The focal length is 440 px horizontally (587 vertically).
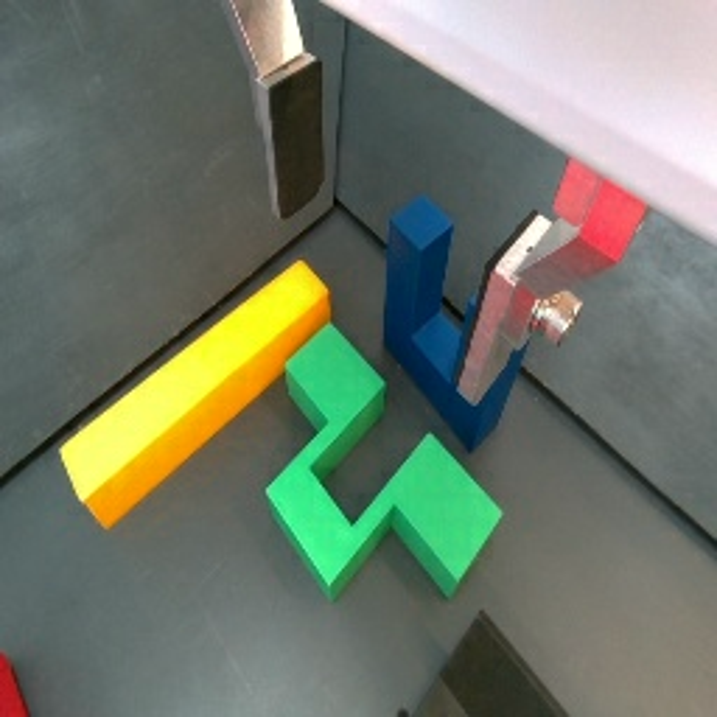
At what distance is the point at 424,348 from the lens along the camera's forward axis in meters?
0.319

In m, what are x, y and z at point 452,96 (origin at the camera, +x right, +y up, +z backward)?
(0.088, 0.171, -0.375)

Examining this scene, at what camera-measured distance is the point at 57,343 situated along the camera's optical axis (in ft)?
1.043

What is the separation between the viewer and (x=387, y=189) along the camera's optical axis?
1.337 feet

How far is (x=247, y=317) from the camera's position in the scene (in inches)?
12.95

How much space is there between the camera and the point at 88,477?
271mm

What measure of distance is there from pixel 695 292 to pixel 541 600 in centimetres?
18.4

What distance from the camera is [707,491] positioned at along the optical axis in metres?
0.284

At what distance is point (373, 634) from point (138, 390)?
0.196 meters

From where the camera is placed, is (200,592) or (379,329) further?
(379,329)

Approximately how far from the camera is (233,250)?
1.254 ft

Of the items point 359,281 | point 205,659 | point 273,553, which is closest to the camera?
point 205,659

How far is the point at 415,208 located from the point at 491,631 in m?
0.195

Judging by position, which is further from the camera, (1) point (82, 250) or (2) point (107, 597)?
(1) point (82, 250)

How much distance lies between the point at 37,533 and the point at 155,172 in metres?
0.215

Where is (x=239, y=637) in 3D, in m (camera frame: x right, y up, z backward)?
(-0.067, -0.125, -0.264)

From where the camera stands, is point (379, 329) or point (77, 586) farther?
point (379, 329)

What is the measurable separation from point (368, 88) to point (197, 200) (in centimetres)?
18.2

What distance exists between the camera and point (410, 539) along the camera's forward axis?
11.00 inches

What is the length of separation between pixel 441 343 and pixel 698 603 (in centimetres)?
20.2

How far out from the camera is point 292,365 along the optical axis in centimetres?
31.8

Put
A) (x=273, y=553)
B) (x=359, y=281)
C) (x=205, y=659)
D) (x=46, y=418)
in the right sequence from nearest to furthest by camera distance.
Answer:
(x=205, y=659) → (x=273, y=553) → (x=46, y=418) → (x=359, y=281)

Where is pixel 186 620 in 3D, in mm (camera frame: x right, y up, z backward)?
(-101, -119, -268)
